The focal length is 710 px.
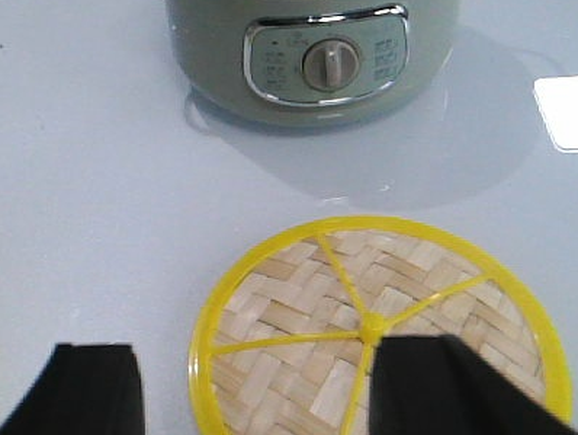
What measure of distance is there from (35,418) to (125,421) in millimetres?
12

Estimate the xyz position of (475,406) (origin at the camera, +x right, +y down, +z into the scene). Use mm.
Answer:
(24, 24, 94)

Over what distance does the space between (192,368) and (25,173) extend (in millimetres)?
246

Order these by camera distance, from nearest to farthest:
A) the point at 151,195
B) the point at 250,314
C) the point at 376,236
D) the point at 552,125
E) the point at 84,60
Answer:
the point at 250,314 → the point at 376,236 → the point at 151,195 → the point at 552,125 → the point at 84,60

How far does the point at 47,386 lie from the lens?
97mm

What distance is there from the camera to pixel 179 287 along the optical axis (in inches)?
19.56

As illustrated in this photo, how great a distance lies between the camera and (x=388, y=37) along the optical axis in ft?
1.680

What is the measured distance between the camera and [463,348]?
0.355ft

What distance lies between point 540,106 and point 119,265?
366mm

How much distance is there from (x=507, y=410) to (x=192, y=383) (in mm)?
358

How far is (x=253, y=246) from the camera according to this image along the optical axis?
0.519 m

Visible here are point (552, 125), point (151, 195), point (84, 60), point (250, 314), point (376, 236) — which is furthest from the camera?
point (84, 60)

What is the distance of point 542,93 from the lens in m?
0.618

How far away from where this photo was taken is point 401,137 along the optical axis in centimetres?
58.9

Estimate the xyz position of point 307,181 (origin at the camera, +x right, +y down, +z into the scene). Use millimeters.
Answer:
(14, -28, 560)

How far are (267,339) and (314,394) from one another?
0.046 meters

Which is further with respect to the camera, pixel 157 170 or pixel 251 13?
pixel 157 170

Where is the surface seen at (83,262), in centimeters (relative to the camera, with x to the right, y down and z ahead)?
(-14.9, 3.3, 51.3)

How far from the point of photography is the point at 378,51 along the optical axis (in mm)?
516

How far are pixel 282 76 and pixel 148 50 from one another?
0.216 meters

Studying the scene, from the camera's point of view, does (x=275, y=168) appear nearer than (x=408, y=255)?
No

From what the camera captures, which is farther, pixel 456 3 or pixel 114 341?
pixel 456 3

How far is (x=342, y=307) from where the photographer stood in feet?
1.439
